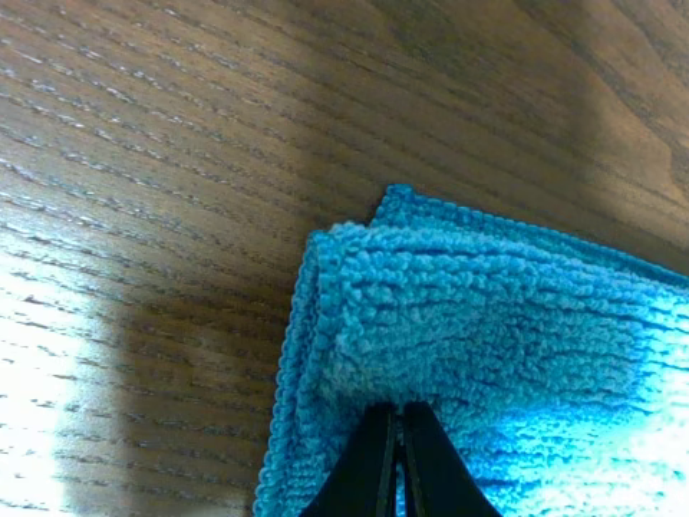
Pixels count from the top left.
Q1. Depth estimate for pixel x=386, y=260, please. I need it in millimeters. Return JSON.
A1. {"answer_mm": 84}

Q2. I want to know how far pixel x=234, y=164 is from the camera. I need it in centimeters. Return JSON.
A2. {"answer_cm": 8.4}

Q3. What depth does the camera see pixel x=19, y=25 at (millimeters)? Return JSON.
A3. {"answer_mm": 74}

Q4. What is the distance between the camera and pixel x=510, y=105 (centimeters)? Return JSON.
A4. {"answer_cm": 9.6}

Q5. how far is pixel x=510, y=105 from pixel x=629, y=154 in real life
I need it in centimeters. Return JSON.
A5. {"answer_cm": 3.6}

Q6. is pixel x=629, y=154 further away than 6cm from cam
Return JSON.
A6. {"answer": true}

